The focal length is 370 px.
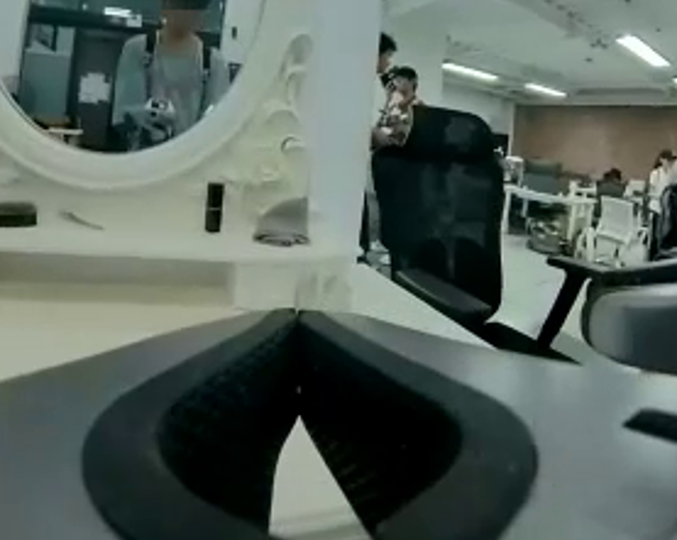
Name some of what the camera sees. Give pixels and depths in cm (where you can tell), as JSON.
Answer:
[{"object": "oval mirror", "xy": [130, 32]}, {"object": "dark upright stick", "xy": [211, 208], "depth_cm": 51.0}, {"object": "black office chair", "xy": [446, 218], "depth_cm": 114.2}]

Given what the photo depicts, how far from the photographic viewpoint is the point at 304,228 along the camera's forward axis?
0.555 metres

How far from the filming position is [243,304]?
0.516 metres

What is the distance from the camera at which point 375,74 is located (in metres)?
0.630

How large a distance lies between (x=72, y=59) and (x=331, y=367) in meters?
0.574

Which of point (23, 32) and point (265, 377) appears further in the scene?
point (23, 32)

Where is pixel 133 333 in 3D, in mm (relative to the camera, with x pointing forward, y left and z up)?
(419, 237, -88)

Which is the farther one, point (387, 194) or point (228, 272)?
point (387, 194)

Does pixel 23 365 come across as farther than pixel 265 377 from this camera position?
Yes

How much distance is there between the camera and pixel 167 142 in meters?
0.476

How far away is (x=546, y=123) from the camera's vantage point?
5271 mm

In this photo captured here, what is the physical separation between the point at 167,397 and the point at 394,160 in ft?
3.449

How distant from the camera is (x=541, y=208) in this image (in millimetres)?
4910

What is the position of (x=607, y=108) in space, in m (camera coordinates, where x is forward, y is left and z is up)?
(4.713, -4.215, 2.110)

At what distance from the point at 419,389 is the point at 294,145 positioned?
0.541m

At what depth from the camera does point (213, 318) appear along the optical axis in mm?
487

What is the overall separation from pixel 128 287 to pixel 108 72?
0.324 m

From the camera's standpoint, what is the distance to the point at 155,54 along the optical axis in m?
0.447
